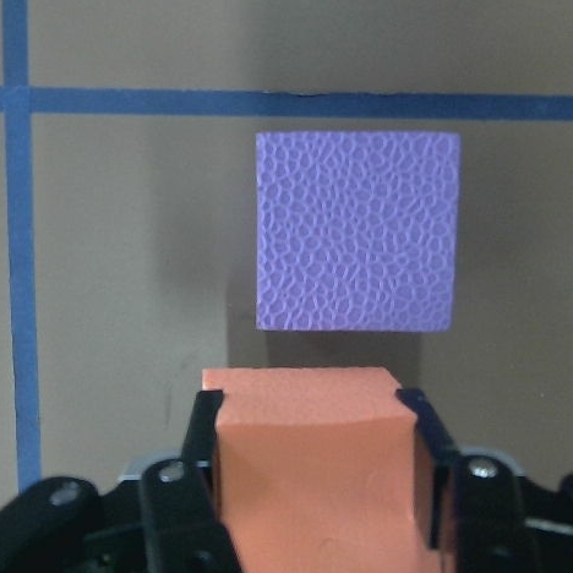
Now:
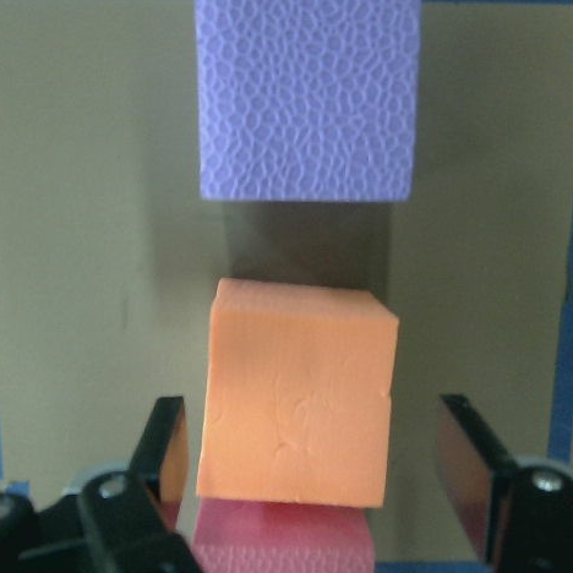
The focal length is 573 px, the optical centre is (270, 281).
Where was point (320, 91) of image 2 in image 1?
[367, 232]
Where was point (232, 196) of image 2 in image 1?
[285, 327]
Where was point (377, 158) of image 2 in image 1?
[420, 293]
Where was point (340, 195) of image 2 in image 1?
[386, 326]
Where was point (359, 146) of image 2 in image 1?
[403, 282]
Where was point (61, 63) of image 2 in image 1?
[114, 177]
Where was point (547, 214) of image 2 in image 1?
[570, 316]
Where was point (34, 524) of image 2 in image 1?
on the gripper
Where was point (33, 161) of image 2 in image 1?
[86, 266]
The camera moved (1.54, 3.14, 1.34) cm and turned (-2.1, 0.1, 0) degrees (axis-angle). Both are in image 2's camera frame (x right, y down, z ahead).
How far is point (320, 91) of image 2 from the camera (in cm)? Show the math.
In image 1: (367, 232)
Lens distortion: small
Corrected for the turn = (367, 232) rotated by (2.1, -0.1, 0) degrees = (366, 211)
Disparity in y = 211 - 91 = 120 px
Pixels from centre = 211 - 281 = -70 px
Depth = (focal length * move down - pixels from centre * move ahead) / disparity = (573 * 3.14 - (-70) * 1.34) / 120 = (1799.22 - (-93.8)) / 120 = 1893.02 / 120 = 15.8 cm
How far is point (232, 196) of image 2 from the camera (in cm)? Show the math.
In image 1: (285, 327)
Lens distortion: small
Corrected for the turn = (285, 327) rotated by (2.1, -0.1, 0) degrees = (284, 306)
Disparity in y = 306 - 196 = 110 px
Pixels from centre = 306 - 281 = 25 px
Depth = (focal length * move down - pixels from centre * move ahead) / disparity = (573 * 3.14 - 25 * 1.34) / 110 = (1799.22 - 33.5) / 110 = 1765.72 / 110 = 16.1 cm
